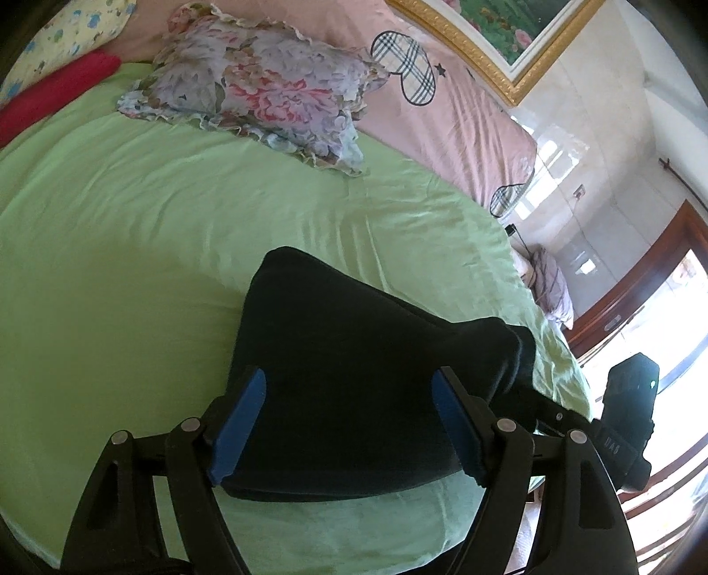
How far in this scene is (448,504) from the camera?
0.562 feet

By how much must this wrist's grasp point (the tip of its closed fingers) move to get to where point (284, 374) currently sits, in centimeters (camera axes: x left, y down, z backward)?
(3.5, 0.8, -1.3)

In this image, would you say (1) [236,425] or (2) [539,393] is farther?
(2) [539,393]

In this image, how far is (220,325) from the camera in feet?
0.619

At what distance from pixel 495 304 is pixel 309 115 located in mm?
472

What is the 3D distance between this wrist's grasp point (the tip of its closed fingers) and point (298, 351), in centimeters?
3.5

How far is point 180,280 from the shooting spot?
0.615 ft

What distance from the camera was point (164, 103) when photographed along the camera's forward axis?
0.902 ft

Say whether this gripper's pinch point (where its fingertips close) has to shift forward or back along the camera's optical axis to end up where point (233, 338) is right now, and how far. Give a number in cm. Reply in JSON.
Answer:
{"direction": "forward", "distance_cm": 5.9}

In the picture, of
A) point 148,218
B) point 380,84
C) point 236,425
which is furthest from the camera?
point 380,84

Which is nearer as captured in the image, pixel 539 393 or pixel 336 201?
pixel 539 393

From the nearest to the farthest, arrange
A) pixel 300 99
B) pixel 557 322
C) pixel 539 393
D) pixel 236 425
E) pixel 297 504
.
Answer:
1. pixel 236 425
2. pixel 297 504
3. pixel 539 393
4. pixel 300 99
5. pixel 557 322

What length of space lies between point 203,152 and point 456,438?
0.386m

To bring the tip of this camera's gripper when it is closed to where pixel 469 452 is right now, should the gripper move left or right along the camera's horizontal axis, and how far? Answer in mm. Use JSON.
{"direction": "right", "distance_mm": 38}

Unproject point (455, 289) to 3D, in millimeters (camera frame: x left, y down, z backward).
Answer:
(-166, -12, -401)

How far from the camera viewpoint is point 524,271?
1.213 m

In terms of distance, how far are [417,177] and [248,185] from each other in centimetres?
44.0

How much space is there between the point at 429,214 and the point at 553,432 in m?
0.480

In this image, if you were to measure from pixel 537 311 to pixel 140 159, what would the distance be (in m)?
0.861

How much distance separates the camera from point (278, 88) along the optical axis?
0.333 metres

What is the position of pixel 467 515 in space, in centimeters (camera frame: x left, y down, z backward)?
(-10.9, 19.8, -16.8)

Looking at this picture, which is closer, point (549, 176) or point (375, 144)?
point (375, 144)

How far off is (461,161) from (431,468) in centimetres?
75.1

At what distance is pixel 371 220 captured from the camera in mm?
405

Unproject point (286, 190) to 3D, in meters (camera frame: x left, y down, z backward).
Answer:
(0.082, -0.142, -0.337)

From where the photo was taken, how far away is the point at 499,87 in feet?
1.959

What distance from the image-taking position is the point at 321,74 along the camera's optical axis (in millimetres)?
351
